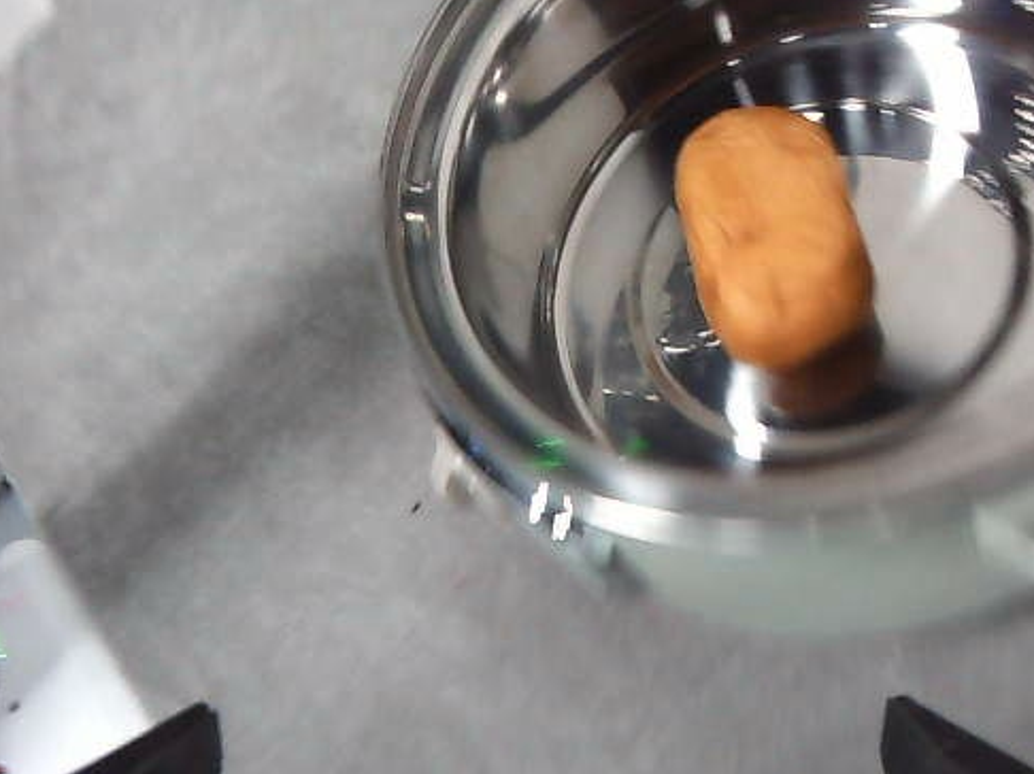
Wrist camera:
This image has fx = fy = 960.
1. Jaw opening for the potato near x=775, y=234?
Best guess: 4.8 cm.
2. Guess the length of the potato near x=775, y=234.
It comes to about 8.4 cm.
